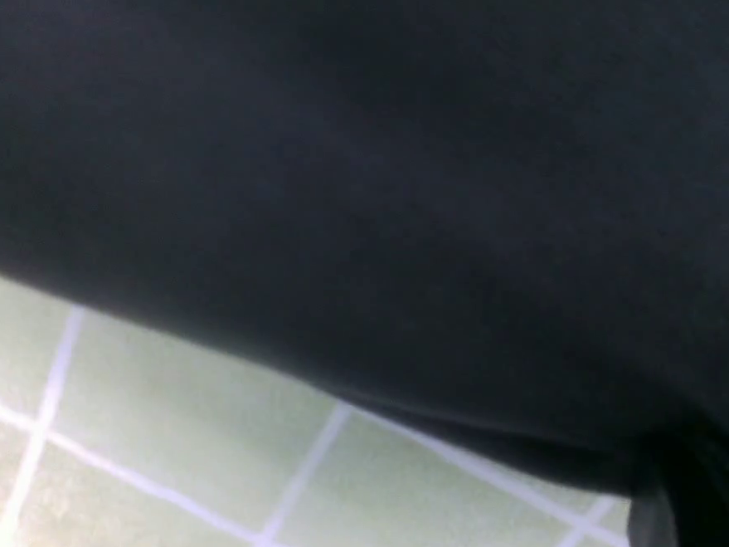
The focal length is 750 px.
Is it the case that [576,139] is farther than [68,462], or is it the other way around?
[68,462]

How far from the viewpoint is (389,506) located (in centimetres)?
13.5

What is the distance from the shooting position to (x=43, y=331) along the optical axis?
13.2 centimetres

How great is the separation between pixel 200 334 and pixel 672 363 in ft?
0.240

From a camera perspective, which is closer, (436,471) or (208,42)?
(208,42)

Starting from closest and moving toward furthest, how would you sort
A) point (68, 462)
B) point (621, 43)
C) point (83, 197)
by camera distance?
1. point (621, 43)
2. point (83, 197)
3. point (68, 462)

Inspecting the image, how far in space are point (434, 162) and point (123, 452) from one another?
8.2cm

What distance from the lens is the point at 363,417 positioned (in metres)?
0.127

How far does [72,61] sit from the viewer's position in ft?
0.348

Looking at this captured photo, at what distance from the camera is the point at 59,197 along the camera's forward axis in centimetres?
11.6

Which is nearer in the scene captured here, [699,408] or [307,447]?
[699,408]

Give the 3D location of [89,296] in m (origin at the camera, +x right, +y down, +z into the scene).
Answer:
(-0.044, 0.004, 0.124)

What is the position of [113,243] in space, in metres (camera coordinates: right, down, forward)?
(-0.038, -0.004, 0.118)

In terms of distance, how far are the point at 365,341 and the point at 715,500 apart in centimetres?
5.4

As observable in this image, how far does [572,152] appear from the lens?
9.8cm

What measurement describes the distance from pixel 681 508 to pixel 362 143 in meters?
0.061

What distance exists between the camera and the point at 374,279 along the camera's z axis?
4.40 inches

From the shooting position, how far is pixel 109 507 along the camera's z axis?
0.487ft

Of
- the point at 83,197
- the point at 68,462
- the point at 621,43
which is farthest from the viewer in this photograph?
the point at 68,462

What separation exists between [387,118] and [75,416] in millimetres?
82

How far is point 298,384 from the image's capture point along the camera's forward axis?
0.127 m

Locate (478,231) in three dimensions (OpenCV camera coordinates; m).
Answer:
(0.016, -0.006, 0.105)
